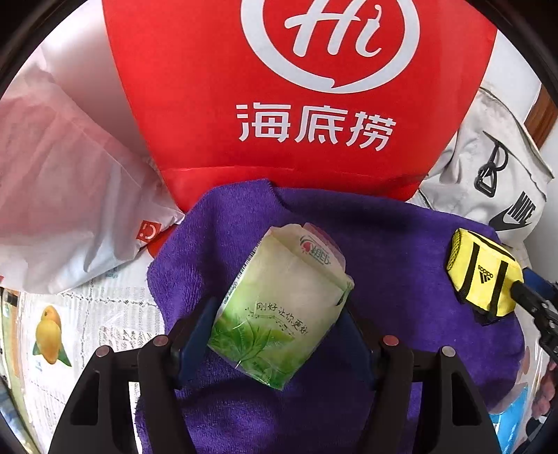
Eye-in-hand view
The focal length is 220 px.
In camera coordinates, the red bag near column 279, row 105 has a depth of 10 cm.
Comparing how far the towel near column 401, row 244 and the spot at column 230, row 301 are from the camera, the nearer is the spot at column 230, row 301.
Comparing the spot at column 122, row 286 with the spot at column 161, row 125, the object at greater depth is the spot at column 122, row 286.
Seen from the camera, of the spot at column 173, row 329 and the spot at column 337, row 202 the further one is the spot at column 337, row 202.
The spot at column 147, row 165 lies at roughly 15 cm from the camera.
The spot at column 330, row 180 appears at a camera distance of 15 cm.
